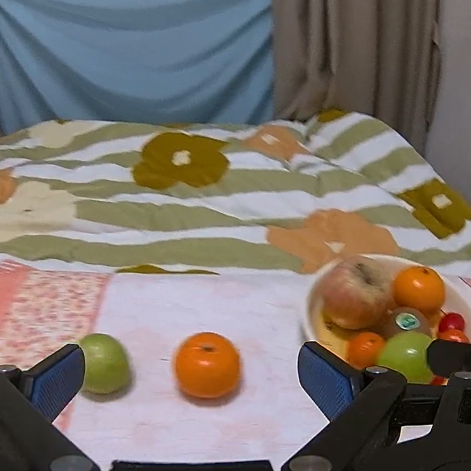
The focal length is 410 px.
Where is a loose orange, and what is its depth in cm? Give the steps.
Location: (208, 363)
Edge pixels: (172, 367), (242, 367)
Span in pixels = 242 - 172 = 70 px
True span ≈ 5.8 cm
Distance = focal length · true span / span in pixels = 410 · 5.8 / 70 = 34.0 cm
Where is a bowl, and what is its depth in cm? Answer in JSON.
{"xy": [310, 310], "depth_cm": 37.9}
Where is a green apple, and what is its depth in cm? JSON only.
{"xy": [103, 363], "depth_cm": 32.1}
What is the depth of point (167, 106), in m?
1.52
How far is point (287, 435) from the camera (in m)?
0.30
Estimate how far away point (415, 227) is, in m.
0.82
